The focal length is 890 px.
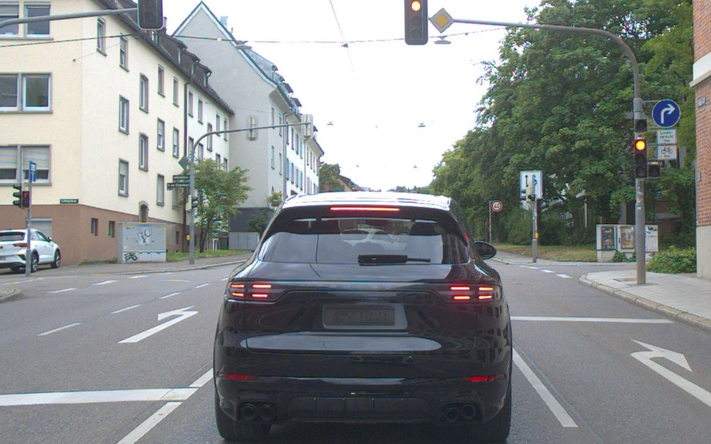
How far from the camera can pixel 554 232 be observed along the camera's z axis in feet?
197

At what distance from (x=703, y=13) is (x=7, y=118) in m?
29.3

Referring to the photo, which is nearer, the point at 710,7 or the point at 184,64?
the point at 710,7

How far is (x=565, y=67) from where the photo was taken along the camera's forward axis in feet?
141

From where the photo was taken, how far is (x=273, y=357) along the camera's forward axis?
17.6 ft

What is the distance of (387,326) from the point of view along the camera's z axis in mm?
5317

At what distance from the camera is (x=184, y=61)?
198 feet

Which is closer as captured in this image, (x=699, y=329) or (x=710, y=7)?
(x=699, y=329)

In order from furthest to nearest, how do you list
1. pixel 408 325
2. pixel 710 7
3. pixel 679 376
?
pixel 710 7 → pixel 679 376 → pixel 408 325

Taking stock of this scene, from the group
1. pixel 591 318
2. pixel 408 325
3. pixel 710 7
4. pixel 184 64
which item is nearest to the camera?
pixel 408 325

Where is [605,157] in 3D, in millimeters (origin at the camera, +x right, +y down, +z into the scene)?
(11483, -2819, 39889)

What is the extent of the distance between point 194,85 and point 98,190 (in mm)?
19159

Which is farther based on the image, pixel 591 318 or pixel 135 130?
pixel 135 130

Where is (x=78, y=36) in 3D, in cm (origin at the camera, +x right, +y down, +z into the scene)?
(-1158, -744, 3827)

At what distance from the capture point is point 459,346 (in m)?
5.36

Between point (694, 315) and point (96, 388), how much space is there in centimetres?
898

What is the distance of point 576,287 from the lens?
20004mm

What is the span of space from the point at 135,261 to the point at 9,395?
31.4 m

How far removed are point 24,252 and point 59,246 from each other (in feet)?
10.4

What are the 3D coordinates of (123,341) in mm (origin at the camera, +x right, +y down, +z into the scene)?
(-2918, 1437, 11512)

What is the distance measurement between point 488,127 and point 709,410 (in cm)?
4823

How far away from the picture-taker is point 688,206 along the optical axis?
44.7 meters

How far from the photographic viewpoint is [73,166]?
38.0m
